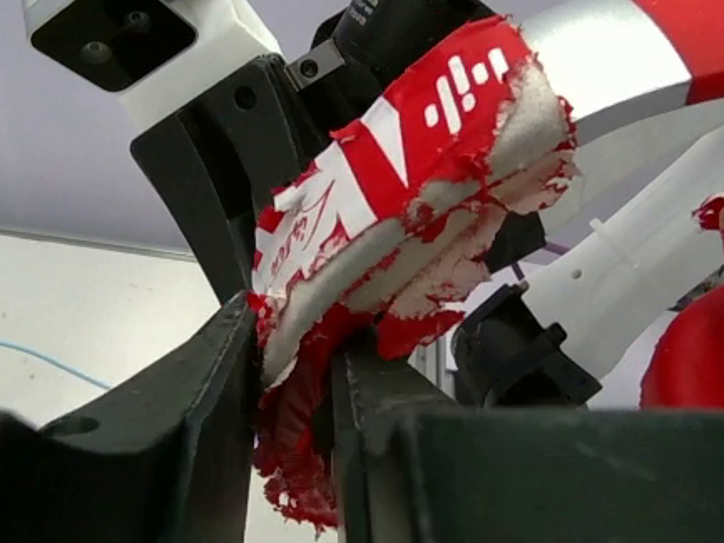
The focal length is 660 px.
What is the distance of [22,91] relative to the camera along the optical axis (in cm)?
67.0

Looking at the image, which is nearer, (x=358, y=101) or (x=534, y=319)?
(x=358, y=101)

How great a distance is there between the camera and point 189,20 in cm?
20.2

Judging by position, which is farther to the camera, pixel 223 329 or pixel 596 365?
pixel 596 365

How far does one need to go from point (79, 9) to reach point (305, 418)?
0.142 metres

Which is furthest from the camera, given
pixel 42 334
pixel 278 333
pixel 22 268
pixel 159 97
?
pixel 22 268

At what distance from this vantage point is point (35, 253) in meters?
0.676

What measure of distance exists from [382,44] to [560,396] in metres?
0.260

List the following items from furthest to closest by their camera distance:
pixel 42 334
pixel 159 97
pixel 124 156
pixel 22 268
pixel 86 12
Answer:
pixel 124 156 > pixel 22 268 > pixel 42 334 > pixel 159 97 > pixel 86 12

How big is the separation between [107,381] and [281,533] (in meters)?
0.394

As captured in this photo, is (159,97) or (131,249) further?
(131,249)

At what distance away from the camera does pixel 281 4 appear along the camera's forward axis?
60.3 centimetres

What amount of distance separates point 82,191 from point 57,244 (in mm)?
75

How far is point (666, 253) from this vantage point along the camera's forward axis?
0.388 m

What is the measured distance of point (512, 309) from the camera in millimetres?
433

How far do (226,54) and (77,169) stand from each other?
580mm

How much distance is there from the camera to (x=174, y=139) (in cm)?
19.9

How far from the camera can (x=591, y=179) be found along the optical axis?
1.150ft

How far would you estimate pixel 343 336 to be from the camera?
11.2cm

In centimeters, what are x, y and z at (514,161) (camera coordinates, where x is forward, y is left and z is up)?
(9.0, -2.1, 1.5)

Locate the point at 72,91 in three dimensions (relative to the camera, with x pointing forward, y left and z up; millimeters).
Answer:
(665, 306, 191)

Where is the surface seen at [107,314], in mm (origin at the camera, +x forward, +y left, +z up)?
(608, 240, -41)

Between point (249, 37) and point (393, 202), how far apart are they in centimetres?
13.8
